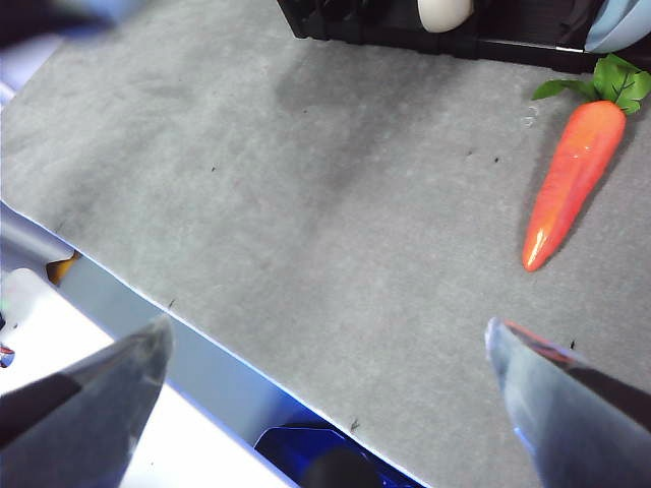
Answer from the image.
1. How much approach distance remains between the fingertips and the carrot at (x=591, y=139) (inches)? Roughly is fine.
9 inches
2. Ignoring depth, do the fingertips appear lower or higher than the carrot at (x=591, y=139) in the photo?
lower
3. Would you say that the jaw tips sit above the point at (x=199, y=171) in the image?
no
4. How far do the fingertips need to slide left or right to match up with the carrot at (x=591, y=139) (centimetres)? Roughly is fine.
19 centimetres right
